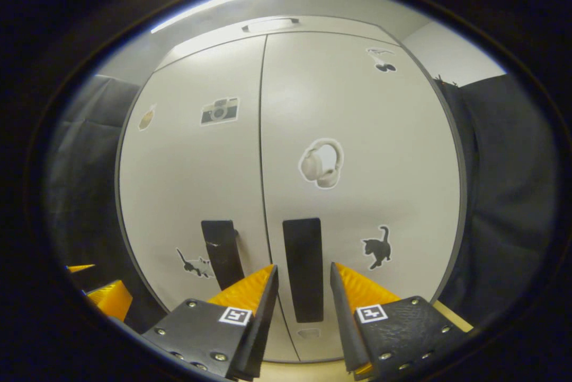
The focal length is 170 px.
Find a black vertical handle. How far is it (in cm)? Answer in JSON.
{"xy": [218, 228], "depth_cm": 13.5}
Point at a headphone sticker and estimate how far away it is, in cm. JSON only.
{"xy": [310, 166], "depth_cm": 16.1}
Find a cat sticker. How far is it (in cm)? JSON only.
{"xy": [378, 247], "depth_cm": 16.6}
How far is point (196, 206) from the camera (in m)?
0.16
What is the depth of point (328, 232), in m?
0.16
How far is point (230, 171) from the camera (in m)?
0.16
